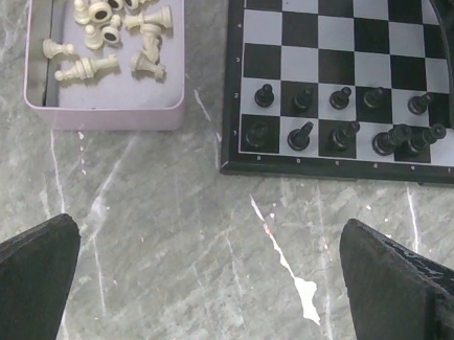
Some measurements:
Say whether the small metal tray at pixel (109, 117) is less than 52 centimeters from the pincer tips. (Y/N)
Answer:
Y
